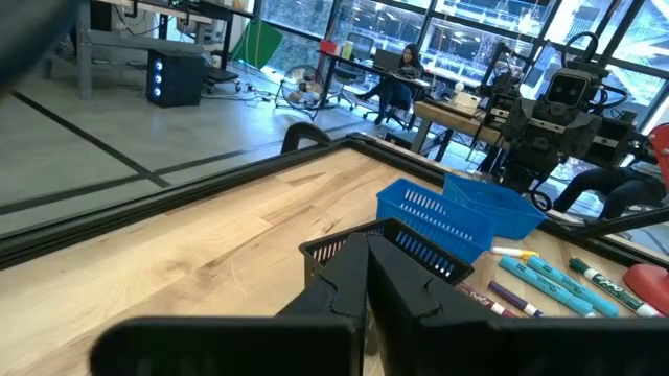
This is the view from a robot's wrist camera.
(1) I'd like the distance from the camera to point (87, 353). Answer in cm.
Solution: 22.3 cm.
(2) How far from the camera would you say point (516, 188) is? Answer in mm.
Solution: 651 mm.
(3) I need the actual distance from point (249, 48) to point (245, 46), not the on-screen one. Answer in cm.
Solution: 6.7 cm.
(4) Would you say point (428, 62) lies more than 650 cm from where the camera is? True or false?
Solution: False.
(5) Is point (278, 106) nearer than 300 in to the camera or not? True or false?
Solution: True.
